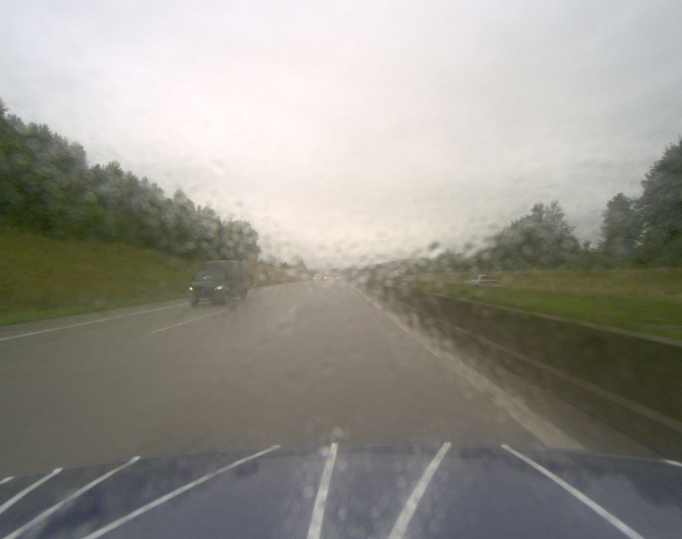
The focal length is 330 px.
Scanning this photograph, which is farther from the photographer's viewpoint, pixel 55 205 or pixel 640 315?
pixel 55 205

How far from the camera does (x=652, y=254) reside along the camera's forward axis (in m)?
44.0

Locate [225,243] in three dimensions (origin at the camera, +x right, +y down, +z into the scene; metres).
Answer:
(-23.73, -5.20, 67.32)

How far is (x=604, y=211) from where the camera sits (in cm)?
5713

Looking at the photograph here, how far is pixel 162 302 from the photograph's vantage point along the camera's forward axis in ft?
73.3

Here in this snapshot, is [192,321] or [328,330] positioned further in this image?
[192,321]

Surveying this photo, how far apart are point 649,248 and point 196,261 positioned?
212 ft

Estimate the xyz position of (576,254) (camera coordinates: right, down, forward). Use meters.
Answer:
(39.44, -2.42, 56.49)

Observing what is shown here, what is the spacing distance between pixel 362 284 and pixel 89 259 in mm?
25816

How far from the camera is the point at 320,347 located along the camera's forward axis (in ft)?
24.9

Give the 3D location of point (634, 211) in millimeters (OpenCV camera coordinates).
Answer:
(43413, -8592, 50146)

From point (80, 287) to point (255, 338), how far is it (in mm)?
19612

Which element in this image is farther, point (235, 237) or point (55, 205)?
point (235, 237)

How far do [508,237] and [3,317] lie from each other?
81.9 meters

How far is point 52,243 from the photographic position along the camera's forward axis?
27631mm

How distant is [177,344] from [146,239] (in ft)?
140

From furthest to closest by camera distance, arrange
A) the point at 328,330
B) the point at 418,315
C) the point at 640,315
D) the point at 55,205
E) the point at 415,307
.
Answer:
the point at 55,205 → the point at 415,307 → the point at 418,315 → the point at 328,330 → the point at 640,315

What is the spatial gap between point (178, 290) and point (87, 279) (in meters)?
8.82

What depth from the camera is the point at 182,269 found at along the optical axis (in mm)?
41230

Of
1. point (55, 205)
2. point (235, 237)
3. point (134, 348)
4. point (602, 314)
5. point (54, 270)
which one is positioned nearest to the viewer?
point (602, 314)

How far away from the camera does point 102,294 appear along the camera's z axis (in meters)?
22.0

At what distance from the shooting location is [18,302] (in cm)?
1617

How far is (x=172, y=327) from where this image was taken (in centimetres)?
1098
